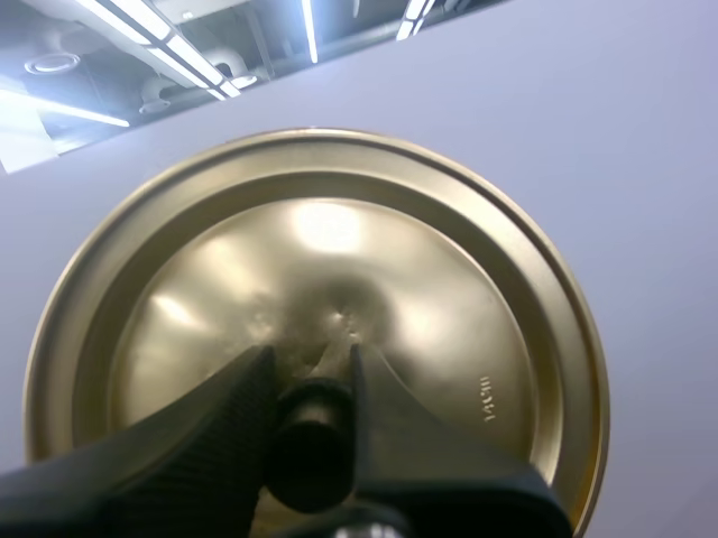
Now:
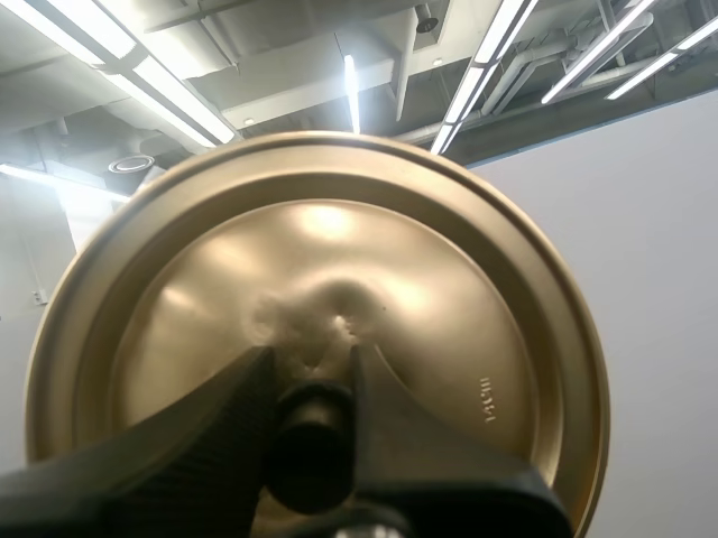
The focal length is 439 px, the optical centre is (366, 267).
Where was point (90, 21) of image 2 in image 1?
out of view
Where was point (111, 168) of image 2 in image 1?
[29, 68]
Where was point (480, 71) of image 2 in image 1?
out of view
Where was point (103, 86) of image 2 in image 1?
out of view
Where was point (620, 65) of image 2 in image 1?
out of view
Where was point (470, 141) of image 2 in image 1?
hidden
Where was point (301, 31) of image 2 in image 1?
out of view
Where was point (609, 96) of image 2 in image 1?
out of view
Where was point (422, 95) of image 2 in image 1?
out of view
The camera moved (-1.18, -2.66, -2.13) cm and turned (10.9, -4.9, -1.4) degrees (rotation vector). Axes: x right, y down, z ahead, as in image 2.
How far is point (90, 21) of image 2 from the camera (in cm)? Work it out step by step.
Match in image 1: out of view, so can't triangulate
Depth ~ 107.2 cm
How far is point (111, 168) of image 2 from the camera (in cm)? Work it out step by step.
Match in image 1: (29, 68)
Lens distortion: small
Corrected for the turn = (29, 68) rotated by (-10.9, 4.9, 1.4) degrees = (107, 163)
Disparity in y = 163 - 168 = -5 px, too small to triangulate
Depth ~ 253.4 cm
